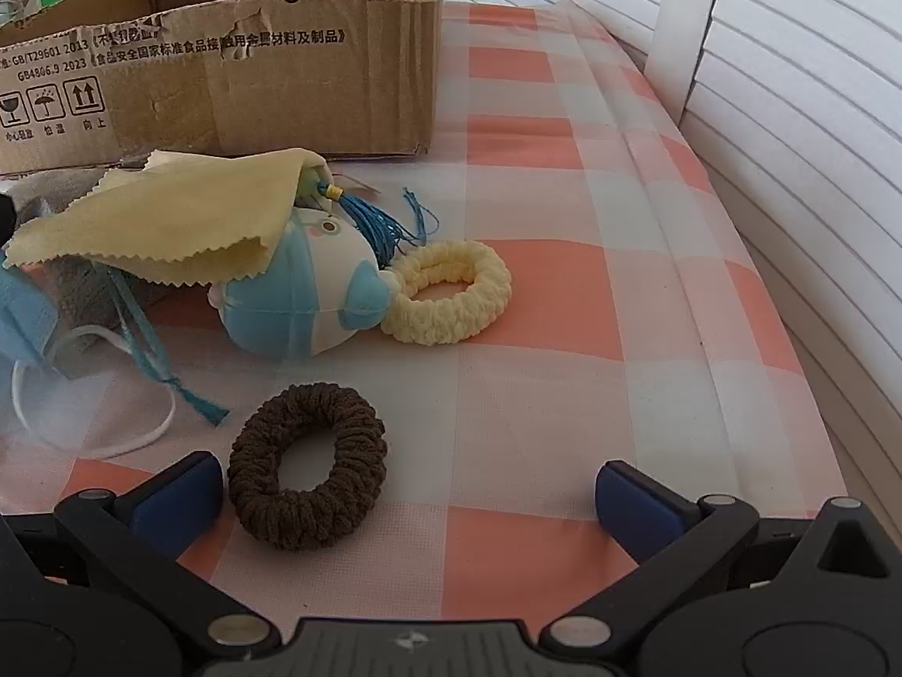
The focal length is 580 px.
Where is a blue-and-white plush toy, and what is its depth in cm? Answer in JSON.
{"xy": [324, 288], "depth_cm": 15.2}
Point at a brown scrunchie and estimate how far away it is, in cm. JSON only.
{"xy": [294, 520], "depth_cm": 12.5}
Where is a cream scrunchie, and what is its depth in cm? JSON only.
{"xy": [450, 319], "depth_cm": 17.5}
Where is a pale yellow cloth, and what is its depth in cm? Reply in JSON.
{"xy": [190, 218], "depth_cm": 14.6}
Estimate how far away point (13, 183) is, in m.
0.251
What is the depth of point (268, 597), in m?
0.123
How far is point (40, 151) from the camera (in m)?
0.243
